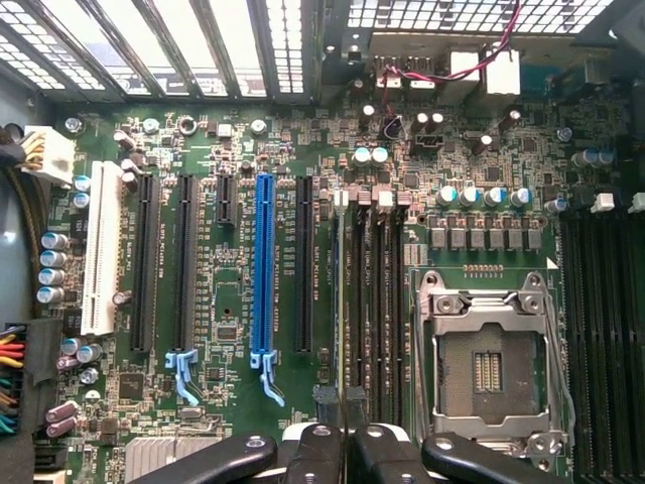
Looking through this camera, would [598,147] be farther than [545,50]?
Yes

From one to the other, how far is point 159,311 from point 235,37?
13.6 centimetres

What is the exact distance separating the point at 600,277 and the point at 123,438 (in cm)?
26.4

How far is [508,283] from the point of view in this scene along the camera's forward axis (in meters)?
0.21

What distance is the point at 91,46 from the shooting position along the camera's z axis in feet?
0.56

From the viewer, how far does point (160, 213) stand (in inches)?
8.31

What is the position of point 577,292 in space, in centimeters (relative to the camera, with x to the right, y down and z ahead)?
(13.8, 2.5, 21.2)

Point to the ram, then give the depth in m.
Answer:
(340, 303), 0.204 m

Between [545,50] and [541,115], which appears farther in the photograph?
[541,115]

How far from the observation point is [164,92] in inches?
8.24

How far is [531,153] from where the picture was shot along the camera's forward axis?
222 mm

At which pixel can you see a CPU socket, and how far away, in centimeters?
(489, 368), 20.5 centimeters

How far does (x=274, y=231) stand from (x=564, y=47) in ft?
0.57

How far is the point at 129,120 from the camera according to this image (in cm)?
21.6

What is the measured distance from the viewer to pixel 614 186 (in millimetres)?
221

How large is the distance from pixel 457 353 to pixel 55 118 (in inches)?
9.85

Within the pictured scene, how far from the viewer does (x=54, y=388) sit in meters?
0.20

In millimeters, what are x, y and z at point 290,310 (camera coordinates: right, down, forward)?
(-16, 33, 208)
